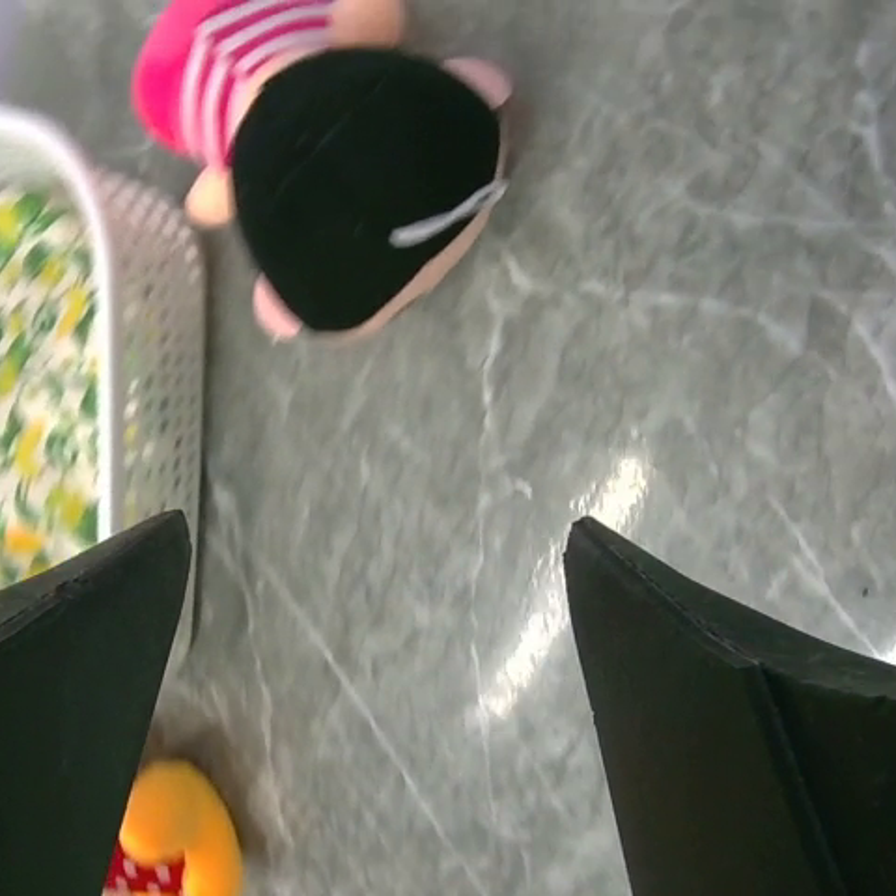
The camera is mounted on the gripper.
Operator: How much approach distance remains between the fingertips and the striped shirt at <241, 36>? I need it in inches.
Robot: about 8.7 inches
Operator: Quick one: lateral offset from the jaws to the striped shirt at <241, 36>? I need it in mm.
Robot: left by 58 millimeters
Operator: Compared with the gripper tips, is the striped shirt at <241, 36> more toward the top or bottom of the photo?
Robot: top
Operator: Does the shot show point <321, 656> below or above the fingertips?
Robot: below
